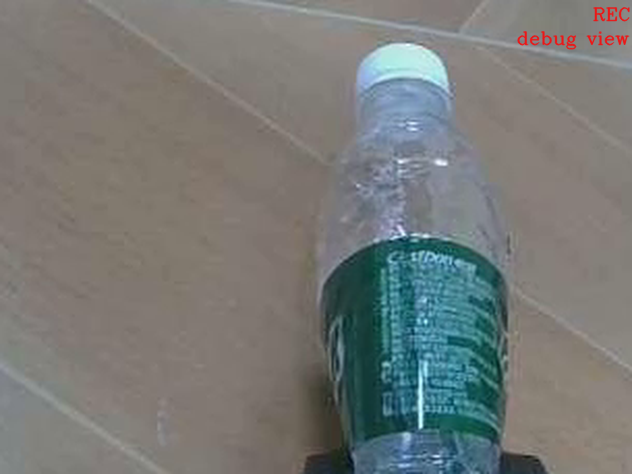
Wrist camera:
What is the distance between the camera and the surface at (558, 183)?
about 36.3 cm
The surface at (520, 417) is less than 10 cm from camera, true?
no
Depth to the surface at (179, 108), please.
about 30.2 cm
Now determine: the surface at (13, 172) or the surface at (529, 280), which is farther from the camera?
the surface at (529, 280)
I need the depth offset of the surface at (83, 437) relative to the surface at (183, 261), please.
about -4.7 cm
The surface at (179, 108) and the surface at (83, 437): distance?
about 13.4 cm
